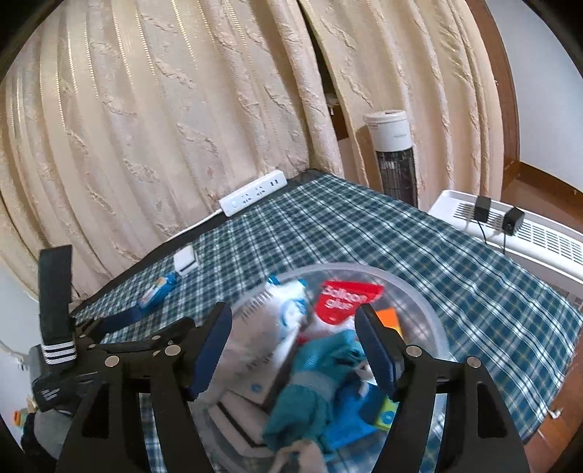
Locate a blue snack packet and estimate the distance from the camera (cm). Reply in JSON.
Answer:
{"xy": [157, 289], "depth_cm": 36.4}

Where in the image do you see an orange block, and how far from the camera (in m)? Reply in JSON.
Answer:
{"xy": [388, 316], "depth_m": 0.168}

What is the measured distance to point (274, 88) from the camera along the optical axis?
1.573 feet

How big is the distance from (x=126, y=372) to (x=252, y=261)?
307mm

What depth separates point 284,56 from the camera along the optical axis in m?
0.43

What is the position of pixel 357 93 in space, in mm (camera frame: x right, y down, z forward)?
(195, -458, 536)

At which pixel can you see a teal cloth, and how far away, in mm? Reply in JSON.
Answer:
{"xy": [310, 386], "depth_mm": 125}

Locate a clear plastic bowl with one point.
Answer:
[418,304]

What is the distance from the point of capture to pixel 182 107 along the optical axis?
421mm

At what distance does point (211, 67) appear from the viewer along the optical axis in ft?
1.29

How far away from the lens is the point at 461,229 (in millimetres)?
412

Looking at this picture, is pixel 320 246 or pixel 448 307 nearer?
pixel 448 307

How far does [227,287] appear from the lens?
1.087 ft

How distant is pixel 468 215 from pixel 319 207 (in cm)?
38.6

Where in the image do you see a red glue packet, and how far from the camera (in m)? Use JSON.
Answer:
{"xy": [346, 298], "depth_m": 0.212}

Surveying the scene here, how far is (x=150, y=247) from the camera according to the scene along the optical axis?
568 millimetres

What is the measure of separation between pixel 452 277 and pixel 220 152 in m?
0.56

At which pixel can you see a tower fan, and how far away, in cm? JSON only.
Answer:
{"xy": [392, 156], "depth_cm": 53.9}

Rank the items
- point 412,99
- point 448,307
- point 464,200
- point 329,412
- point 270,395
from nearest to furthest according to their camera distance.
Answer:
point 329,412 → point 270,395 → point 448,307 → point 464,200 → point 412,99

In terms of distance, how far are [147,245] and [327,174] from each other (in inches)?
21.56

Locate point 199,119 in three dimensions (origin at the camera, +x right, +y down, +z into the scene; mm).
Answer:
(-228, -312, 454)

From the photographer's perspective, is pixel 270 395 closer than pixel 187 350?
No

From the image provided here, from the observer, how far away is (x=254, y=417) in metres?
0.12
